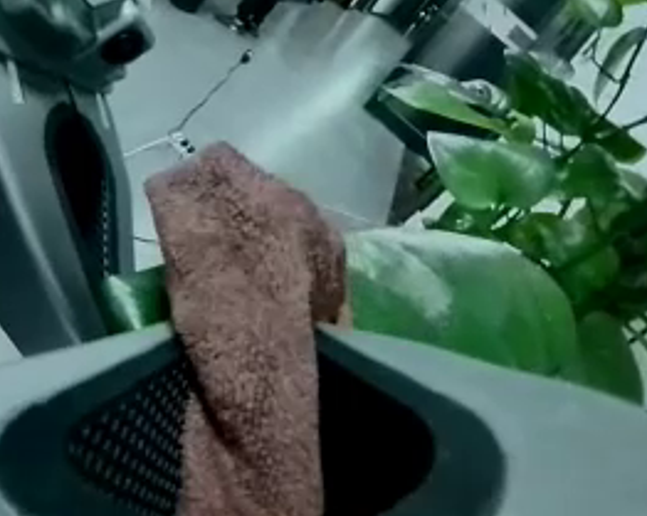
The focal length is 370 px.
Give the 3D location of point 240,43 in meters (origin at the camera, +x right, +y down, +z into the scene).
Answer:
(-0.649, -1.727, 2.633)

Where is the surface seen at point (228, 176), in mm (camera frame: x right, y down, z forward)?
(-26, -21, 97)

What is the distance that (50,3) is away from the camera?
0.240 ft

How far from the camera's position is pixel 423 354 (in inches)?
3.61

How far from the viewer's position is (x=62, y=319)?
0.091m

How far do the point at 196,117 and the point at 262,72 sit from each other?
3.423 feet

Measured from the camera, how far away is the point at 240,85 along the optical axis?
230.3cm

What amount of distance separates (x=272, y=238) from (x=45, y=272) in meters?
0.061

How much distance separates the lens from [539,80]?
0.346 m

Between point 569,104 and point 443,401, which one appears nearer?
point 443,401

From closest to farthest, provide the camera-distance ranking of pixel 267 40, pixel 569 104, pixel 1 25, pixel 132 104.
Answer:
1. pixel 1 25
2. pixel 569 104
3. pixel 132 104
4. pixel 267 40

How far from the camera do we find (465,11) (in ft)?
8.908

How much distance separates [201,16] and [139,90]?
1.407m

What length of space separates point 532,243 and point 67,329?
0.909 feet

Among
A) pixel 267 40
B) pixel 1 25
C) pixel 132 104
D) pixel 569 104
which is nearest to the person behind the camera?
pixel 1 25

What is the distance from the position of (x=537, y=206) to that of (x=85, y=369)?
260mm

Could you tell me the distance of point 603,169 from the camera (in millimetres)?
253

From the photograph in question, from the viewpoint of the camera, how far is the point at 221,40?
2.448 m

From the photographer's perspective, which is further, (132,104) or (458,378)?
(132,104)

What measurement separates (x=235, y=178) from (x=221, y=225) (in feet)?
0.044

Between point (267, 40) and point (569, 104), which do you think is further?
point (267, 40)

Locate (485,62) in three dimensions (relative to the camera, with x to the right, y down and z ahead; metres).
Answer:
(1.477, -1.589, 2.884)

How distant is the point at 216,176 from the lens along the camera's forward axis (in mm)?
98
